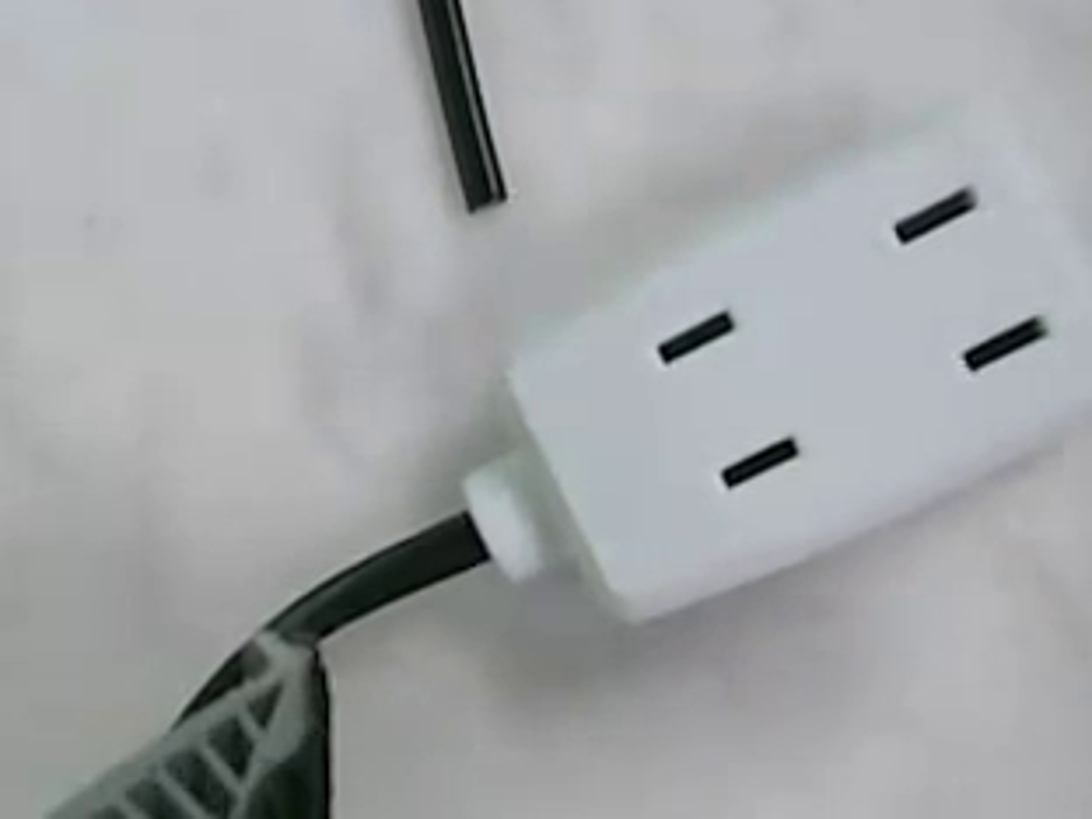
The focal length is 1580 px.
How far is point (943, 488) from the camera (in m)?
0.127
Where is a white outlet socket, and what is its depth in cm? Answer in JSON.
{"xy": [806, 376], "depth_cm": 12.8}
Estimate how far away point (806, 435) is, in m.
0.128
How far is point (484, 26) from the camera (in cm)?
15.5
